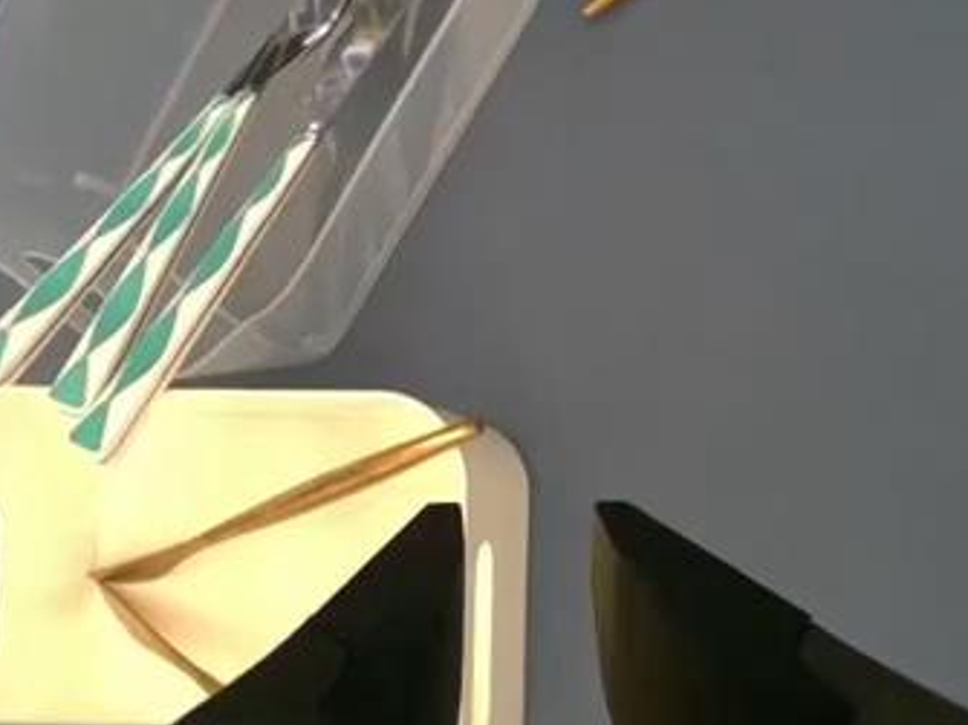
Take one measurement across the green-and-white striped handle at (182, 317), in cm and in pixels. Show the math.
Actual size ≈ 11.6 cm
Edges: (90, 450), (312, 133)
Size in pixels = √((312 − 90)² + (450 − 133)²) = 387 px
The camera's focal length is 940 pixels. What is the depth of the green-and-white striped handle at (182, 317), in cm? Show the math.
Distance = focal length × actual size / size in pixels = 940 × 11.6 / 387 = 28.2 cm
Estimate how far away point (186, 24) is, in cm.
36.8
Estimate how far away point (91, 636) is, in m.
0.36
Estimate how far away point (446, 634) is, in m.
0.08
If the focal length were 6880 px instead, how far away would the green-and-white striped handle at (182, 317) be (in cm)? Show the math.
Distance = focal length × actual size / size in pixels = 6880 × 11.6 / 387 = 206.2 cm
